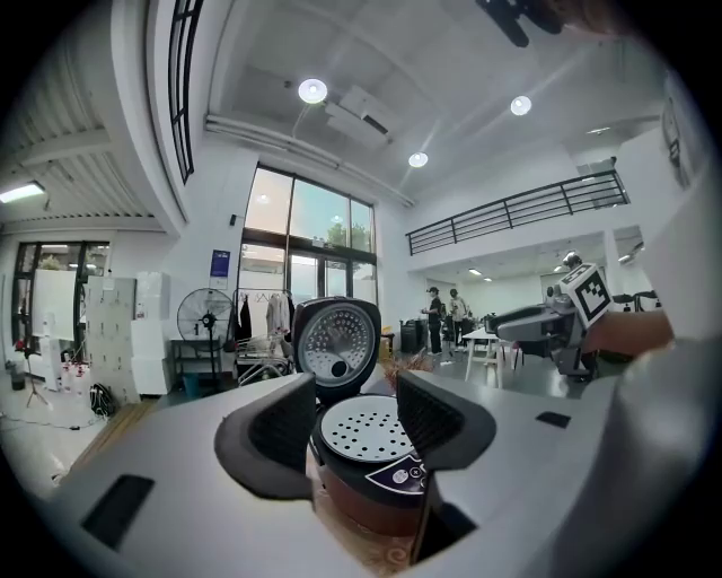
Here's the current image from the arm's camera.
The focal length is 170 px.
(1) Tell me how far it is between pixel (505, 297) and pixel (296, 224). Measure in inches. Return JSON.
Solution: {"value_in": 289.1}
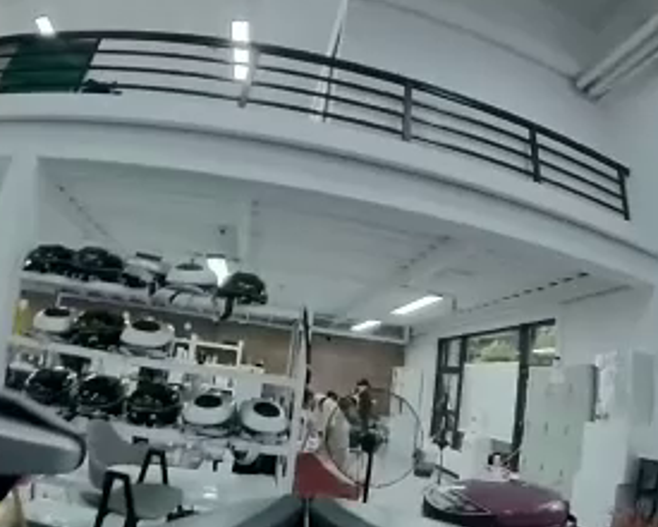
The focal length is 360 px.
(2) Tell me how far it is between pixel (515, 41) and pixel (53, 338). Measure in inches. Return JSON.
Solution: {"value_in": 201.9}
